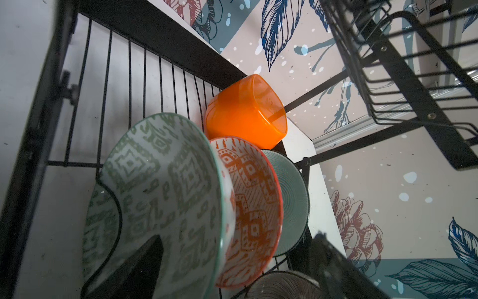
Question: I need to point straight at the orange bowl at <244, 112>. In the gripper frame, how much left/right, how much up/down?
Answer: right by 1.0 cm, up by 3.1 cm

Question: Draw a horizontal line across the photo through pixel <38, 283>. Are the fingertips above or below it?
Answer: above

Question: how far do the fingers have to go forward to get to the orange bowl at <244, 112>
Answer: around 13.7 cm

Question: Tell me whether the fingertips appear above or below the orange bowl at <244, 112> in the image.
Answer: below

